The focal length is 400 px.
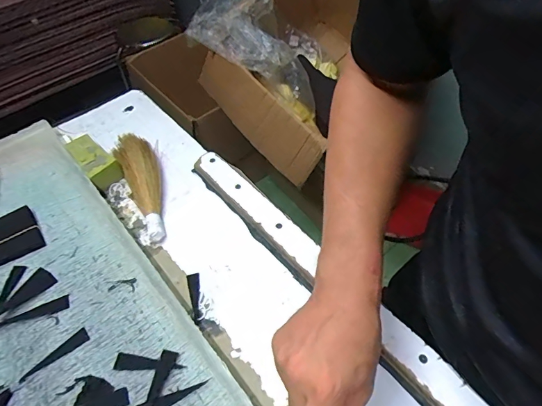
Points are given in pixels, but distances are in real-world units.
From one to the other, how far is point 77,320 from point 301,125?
85.5cm

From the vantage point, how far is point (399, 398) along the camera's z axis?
0.370m

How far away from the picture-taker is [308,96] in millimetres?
1302

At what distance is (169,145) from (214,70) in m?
0.737

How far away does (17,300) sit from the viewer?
0.419m

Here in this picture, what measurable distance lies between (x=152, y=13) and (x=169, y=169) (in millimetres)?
2165

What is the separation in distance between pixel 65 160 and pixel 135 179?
106mm

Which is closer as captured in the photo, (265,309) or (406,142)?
(406,142)

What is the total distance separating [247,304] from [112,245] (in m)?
0.172

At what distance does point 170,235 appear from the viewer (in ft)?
1.663

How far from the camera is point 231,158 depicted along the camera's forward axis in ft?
5.388

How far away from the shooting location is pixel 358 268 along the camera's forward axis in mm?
342

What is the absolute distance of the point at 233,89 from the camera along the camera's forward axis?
4.038 ft

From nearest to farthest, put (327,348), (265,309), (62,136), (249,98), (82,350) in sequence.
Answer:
(327,348) < (82,350) < (265,309) < (62,136) < (249,98)

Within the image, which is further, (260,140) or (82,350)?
(260,140)

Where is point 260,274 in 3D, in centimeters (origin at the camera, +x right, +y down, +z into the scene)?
(-1.3, 8.4, 46.3)

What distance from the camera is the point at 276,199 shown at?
1893 millimetres

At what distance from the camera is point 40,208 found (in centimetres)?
50.3

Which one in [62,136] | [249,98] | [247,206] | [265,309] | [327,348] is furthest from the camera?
[249,98]

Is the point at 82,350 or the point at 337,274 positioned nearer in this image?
the point at 337,274

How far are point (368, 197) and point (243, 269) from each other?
0.179 metres

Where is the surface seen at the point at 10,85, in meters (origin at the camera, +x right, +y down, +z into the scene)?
(-1.220, -0.549, 1.862)

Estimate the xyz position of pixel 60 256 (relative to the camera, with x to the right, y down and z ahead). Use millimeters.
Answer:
(-244, 62, 459)
